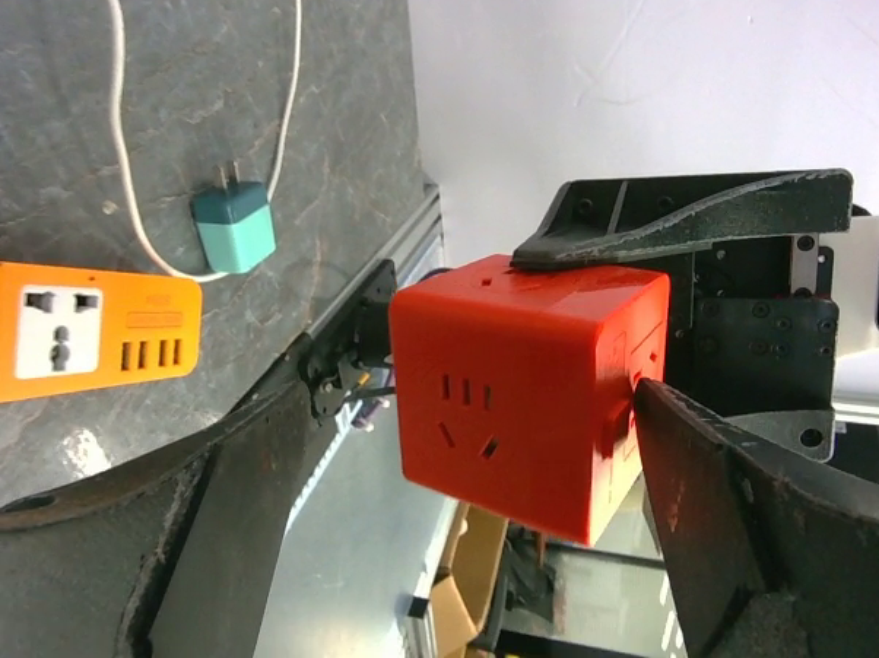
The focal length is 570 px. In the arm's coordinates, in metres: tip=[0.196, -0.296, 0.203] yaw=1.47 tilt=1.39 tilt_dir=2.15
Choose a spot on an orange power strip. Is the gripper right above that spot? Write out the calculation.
Orange power strip: at (79, 329)
Going straight down, the gripper lands at: (447, 379)
Error right in the picture: about 0.037 m (as if seen from straight overhead; perspective puts the point's pixel left of the landing spot)
Error up in the picture: about -0.004 m
Picture right, in the arm's axes = (cos(yaw), sin(yaw)) = (cos(1.47), sin(1.47)) = (0.101, 0.995)
Picture up, in the arm's axes = (-sin(yaw), cos(yaw)) = (-0.995, 0.101)
Move = error right * picture right + error up * picture up = 0.037 * (0.101, 0.995) + (-0.004) * (-0.995, 0.101) = (0.008, 0.036) m
Target = tip + move = (0.196, -0.296) + (0.008, 0.036) = (0.204, -0.260) m
Distance to move = sqrt(0.008^2 + 0.036^2) = 0.037 m
Lined up (within 0.02 m)? 0.037 >= 0.02, so no
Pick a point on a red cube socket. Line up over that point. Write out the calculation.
Red cube socket: at (520, 365)
Going straight down, the gripper lands at: (447, 379)
Error right in the picture: about -0.011 m (as if seen from straight overhead; perspective puts the point's pixel right of the landing spot)
Error up in the picture: about 0.008 m
Picture right, in the arm's axes = (cos(yaw), sin(yaw)) = (cos(1.47), sin(1.47)) = (0.101, 0.995)
Picture up, in the arm's axes = (-sin(yaw), cos(yaw)) = (-0.995, 0.101)
Move = error right * picture right + error up * picture up = -0.011 * (0.101, 0.995) + 0.008 * (-0.995, 0.101) = (-0.009, -0.010) m
Target = tip + move = (0.196, -0.296) + (-0.009, -0.010) = (0.187, -0.306) m
Distance to move = sqrt((-0.009)^2 + (-0.010)^2) = 0.013 m
Lined up before the move (within 0.02 m)? 0.013 < 0.02, so yes
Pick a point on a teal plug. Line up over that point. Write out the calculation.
Teal plug: at (231, 212)
Going straight down, the gripper lands at: (447, 379)
Error right in the picture: about 0.145 m (as if seen from straight overhead; perspective puts the point's pixel left of the landing spot)
Error up in the picture: about 0.037 m
Picture right, in the arm's axes = (cos(yaw), sin(yaw)) = (cos(1.47), sin(1.47)) = (0.101, 0.995)
Picture up, in the arm's axes = (-sin(yaw), cos(yaw)) = (-0.995, 0.101)
Move = error right * picture right + error up * picture up = 0.145 * (0.101, 0.995) + 0.037 * (-0.995, 0.101) = (-0.022, 0.148) m
Target = tip + move = (0.196, -0.296) + (-0.022, 0.148) = (0.174, -0.148) m
Distance to move = sqrt((-0.022)^2 + 0.148^2) = 0.150 m
Lined up before the move (within 0.02 m)? 0.150 >= 0.02, so no
